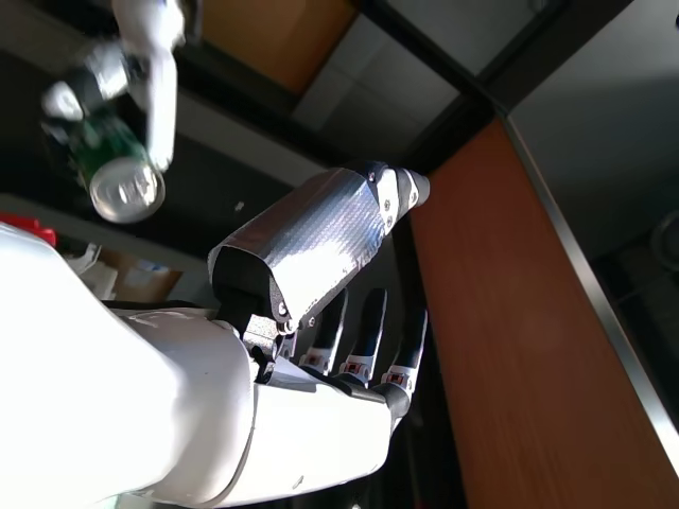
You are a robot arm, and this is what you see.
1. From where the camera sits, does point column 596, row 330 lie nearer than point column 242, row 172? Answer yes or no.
Yes.
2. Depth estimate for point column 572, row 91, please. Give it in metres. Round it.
Approximately 2.1 m.
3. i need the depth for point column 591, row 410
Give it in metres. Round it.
Approximately 0.4 m.
